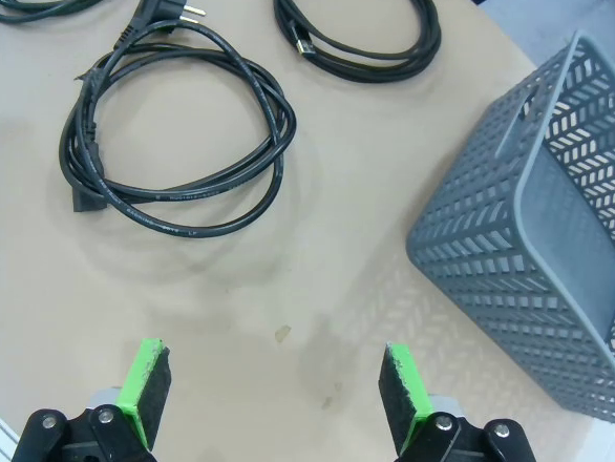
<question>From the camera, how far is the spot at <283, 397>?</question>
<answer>I'd say 0.241 meters.</answer>
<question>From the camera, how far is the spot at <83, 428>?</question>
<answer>I'd say 0.081 meters.</answer>
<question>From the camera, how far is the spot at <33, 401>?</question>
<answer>I'd say 0.195 meters.</answer>
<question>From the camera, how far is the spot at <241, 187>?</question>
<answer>I'd say 0.257 meters.</answer>
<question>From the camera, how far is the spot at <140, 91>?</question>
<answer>I'd say 0.249 meters.</answer>
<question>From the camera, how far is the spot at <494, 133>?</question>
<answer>I'd say 0.254 meters.</answer>
